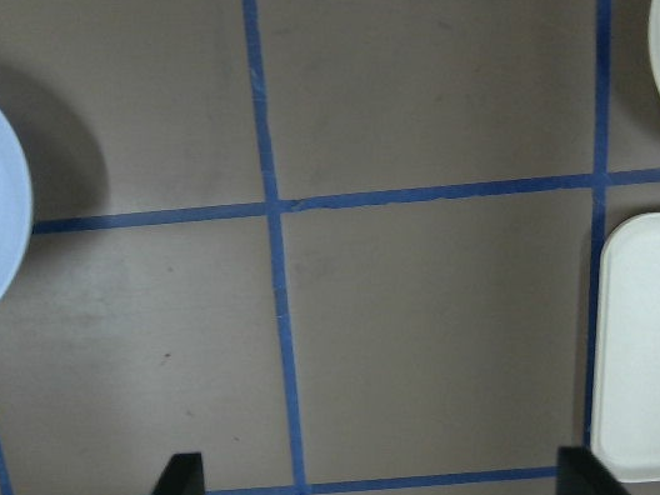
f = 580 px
Input: Tell me the distance from the viewpoint to the spot at (438, 353).
Output: 45.3 cm
Input: For this image, determine the depth of the spot at (423, 149).
Output: 41.5 cm
Input: Quick one: depth of the spot at (55, 59)?
Output: 40.4 cm
Input: Quick one: depth of the spot at (388, 150)?
Output: 41.6 cm
Input: I want to know how far the spot at (1, 294) is from the camera.
Output: 40.7 cm
Input: How far into the scene is the spot at (385, 108), counting from the camera?
Output: 40.9 cm
Input: does the spot at (313, 196) exceed 65 cm in distance from the camera
Output: no
